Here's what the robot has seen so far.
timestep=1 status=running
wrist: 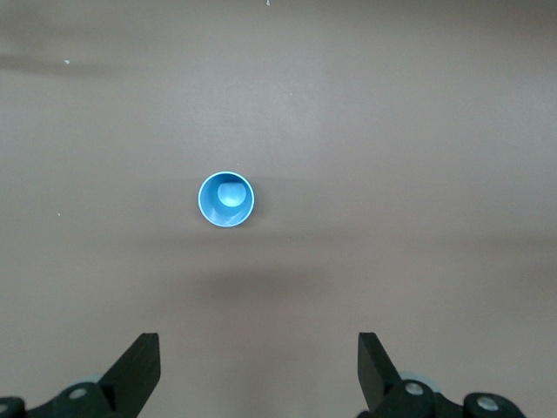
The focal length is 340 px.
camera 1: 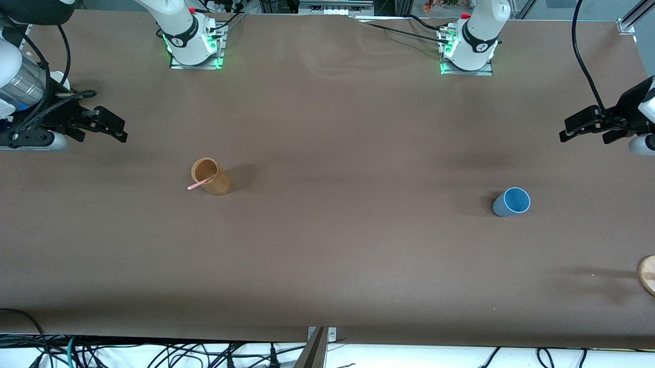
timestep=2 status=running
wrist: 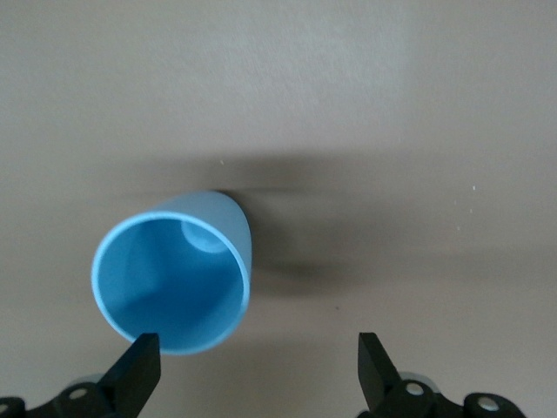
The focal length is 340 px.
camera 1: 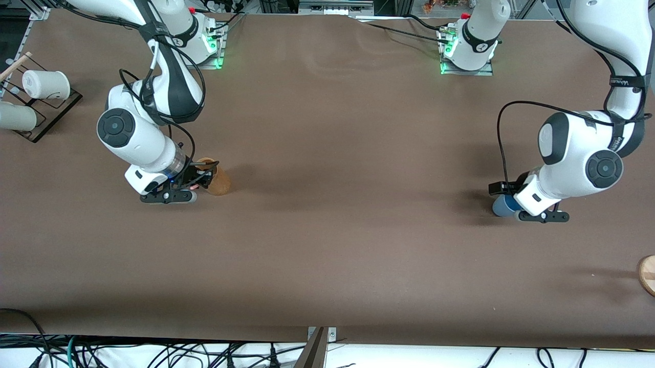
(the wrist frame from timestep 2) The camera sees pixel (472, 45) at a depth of 227 mm.
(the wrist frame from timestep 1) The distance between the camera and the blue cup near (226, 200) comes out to 578 mm.
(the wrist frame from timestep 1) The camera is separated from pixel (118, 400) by 114 mm.
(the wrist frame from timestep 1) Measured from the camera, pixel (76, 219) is 570 mm away.
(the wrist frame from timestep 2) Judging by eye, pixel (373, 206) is 263 mm from the camera.
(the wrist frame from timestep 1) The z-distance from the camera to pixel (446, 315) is 653 mm.
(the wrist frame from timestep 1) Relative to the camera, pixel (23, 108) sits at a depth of 531 mm.
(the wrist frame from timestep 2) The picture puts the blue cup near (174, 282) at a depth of 243 mm.
